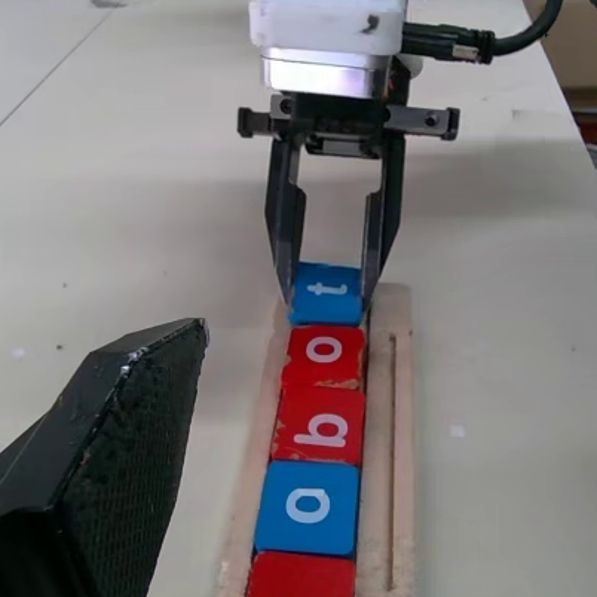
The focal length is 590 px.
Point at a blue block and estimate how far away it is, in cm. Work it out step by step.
Location: (311, 499)
Endpoints: (260, 505), (356, 511)
Size in the image = √((356 − 260)² + (511 − 505)²) = 96 px
Real size ≈ 3.1 cm
Depth = focal length × real size ÷ size in the image = 590 × 3.1 ÷ 96 = 19.1 cm
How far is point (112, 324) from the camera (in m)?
0.252
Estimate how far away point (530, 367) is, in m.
0.240
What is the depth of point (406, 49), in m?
0.217
